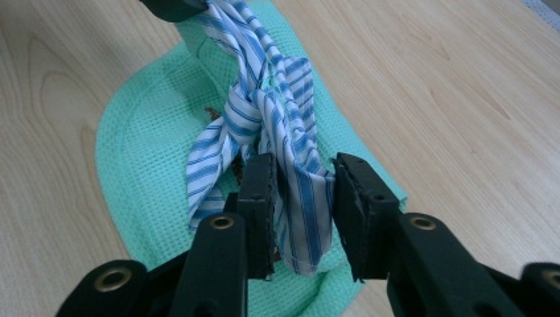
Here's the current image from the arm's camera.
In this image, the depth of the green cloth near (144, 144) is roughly 15.4 cm.
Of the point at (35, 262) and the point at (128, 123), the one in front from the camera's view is the point at (35, 262).
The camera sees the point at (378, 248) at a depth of 7.4 cm.
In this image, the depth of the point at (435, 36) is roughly 26.4 cm.
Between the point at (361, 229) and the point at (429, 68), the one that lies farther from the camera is the point at (429, 68).
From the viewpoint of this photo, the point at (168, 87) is 17.2 cm away.
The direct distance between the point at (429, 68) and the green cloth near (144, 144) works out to 23.0 cm.
